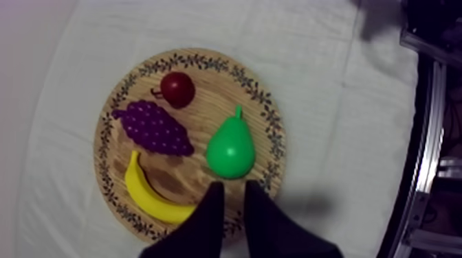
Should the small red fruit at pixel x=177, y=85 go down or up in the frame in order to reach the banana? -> down
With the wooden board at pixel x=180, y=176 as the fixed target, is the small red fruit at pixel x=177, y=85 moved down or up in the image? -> down
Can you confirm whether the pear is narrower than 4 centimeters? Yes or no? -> No
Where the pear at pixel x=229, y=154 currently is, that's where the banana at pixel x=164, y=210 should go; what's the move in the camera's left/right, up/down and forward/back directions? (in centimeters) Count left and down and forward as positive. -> [-9.5, -8.5, -3.1]
